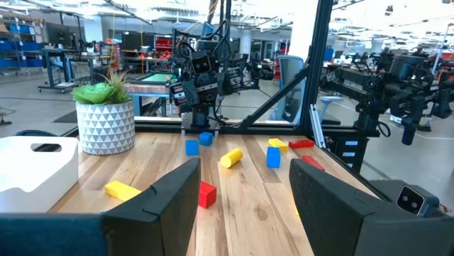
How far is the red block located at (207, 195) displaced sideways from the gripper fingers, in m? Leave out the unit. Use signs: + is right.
-0.047
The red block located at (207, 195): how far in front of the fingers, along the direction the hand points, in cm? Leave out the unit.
23.5
